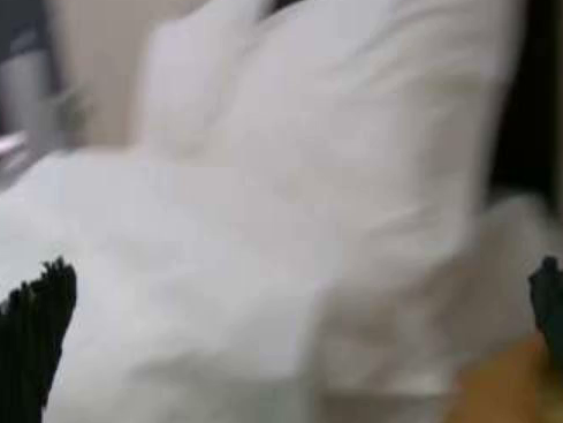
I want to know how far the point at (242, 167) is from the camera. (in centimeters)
That's 103.9 cm.
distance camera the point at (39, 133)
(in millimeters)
I'd say 4162 mm.
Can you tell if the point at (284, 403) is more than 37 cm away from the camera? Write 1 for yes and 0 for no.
1
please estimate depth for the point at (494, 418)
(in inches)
I'd say 22.2 in.
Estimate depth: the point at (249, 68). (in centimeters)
It's 124.7 cm away.
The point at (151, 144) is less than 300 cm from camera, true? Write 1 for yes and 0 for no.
1
